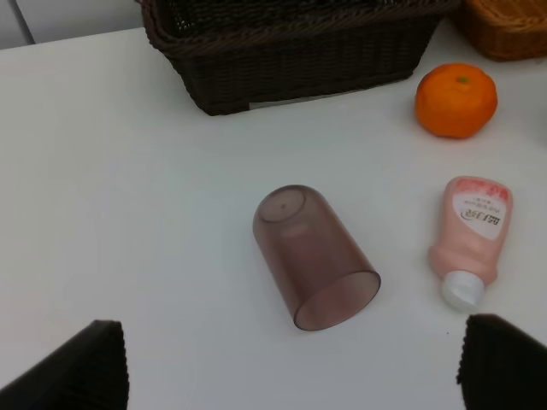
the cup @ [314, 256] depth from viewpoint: 33.1 centimetres
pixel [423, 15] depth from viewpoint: 44.3 centimetres
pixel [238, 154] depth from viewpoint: 47.0 centimetres
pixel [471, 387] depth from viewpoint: 11.8 centimetres
